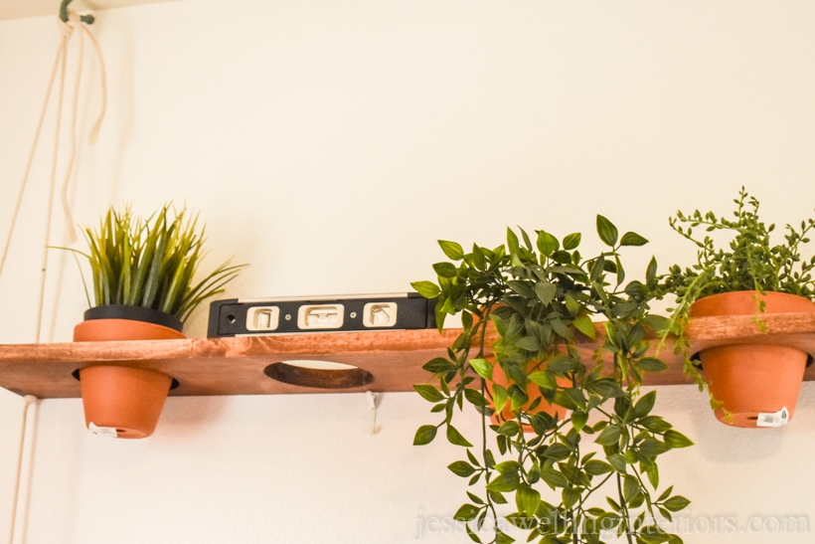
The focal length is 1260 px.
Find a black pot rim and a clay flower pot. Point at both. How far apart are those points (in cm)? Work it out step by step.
Black pot rim: at (134, 315), depth ≈ 118.8 cm
Clay flower pot: at (124, 384), depth ≈ 116.0 cm
Difference in the image plane ≈ 6.2 cm
Depth difference = 118.8 - 116.0 = 2.8 cm
Straight-line distance = √(difference in the image plane² + depth difference²) = √(6.2² + 2.8²) = 6.8 cm
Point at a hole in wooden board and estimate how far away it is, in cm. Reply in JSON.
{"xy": [318, 374], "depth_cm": 122.7}
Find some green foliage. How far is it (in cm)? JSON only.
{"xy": [152, 263], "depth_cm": 122.4}
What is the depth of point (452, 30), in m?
1.398
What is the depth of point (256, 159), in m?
1.380
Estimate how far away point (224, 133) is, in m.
1.402
